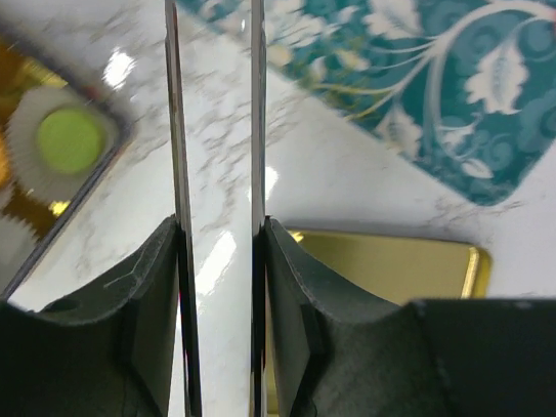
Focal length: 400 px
Input: Suppose you stand behind the camera facing the same way. Which shoulder, right or left, is the teal floral tray near (416, 27) farther from?
Output: Left.
Input: Is the left half of the image free of the green cookie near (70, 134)?
Output: No.
